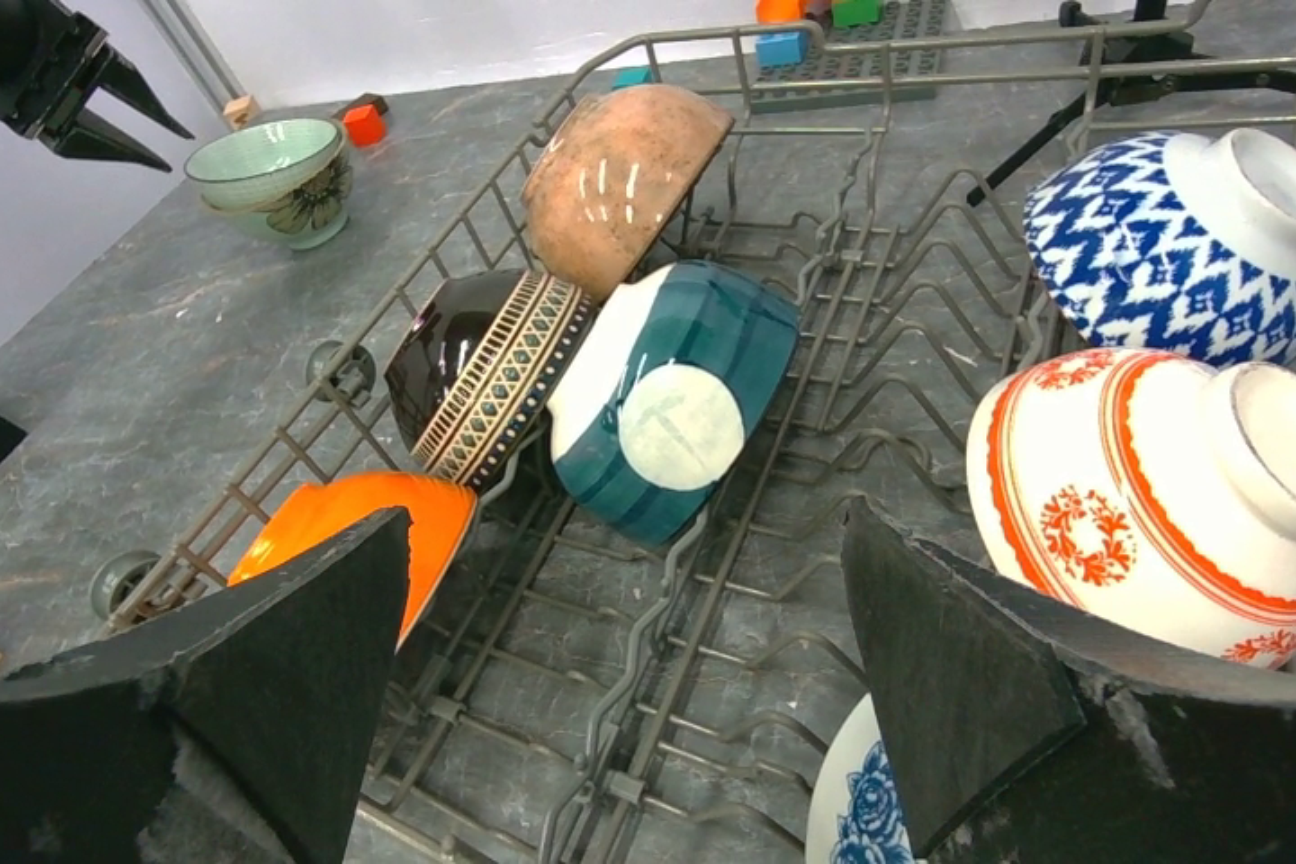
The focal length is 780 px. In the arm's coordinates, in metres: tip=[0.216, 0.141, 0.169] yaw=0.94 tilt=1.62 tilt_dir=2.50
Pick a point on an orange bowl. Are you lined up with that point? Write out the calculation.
Orange bowl: at (326, 508)
Where the gripper would land if lowered vertically: (752, 775)
Error right in the picture: about -0.132 m
Error up in the picture: about 0.078 m
Picture right, in the arm's axes = (cos(yaw), sin(yaw)) = (cos(0.94), sin(0.94)) = (0.590, 0.808)
Picture up, in the arm's axes = (-sin(yaw), cos(yaw)) = (-0.808, 0.590)
Move = error right * picture right + error up * picture up = -0.132 * (0.590, 0.808) + 0.078 * (-0.808, 0.590) = (-0.141, -0.061) m
Goal = tip + move = (0.216, 0.141) + (-0.141, -0.061) = (0.075, 0.080) m
Distance to move = sqrt((-0.141)^2 + (-0.061)^2) = 0.154 m
Lined up (within 0.02 m)? 0.154 >= 0.02, so no
